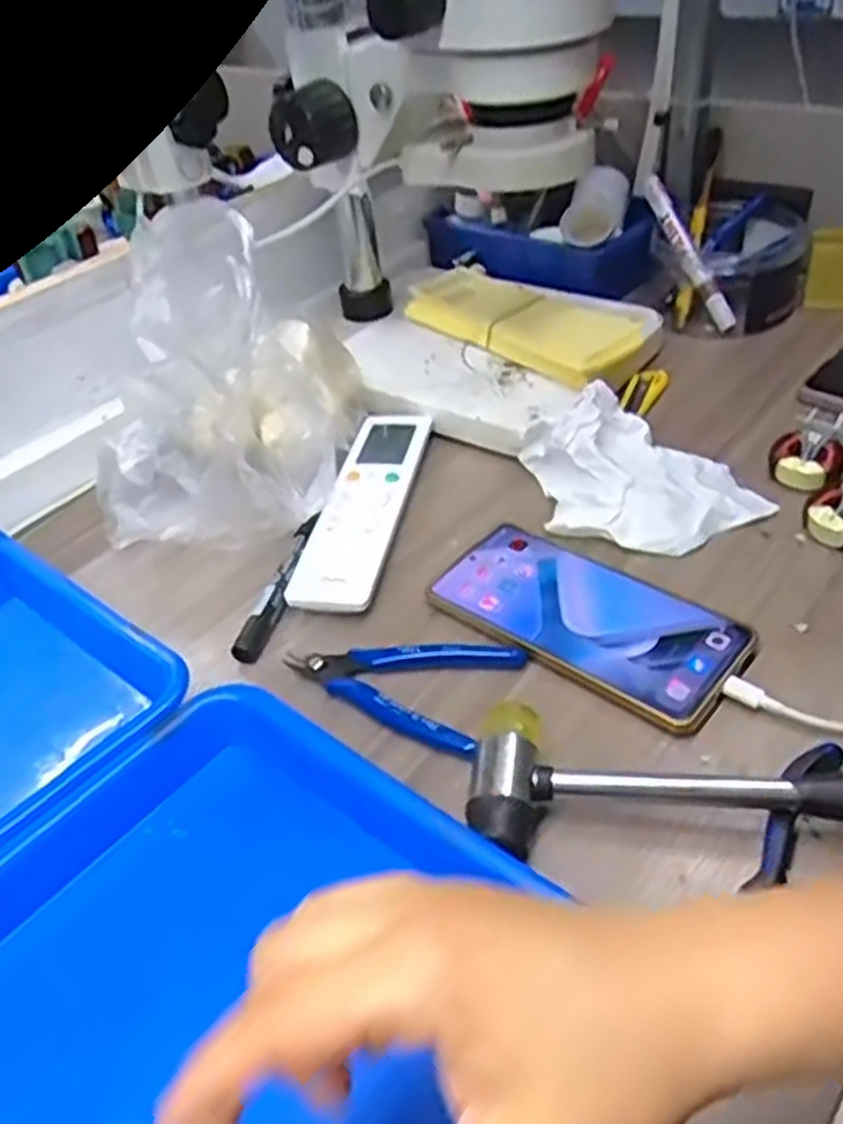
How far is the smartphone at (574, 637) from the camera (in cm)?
45.9
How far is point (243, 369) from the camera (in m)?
0.461
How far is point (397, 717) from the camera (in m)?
0.442
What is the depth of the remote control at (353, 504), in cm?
54.7
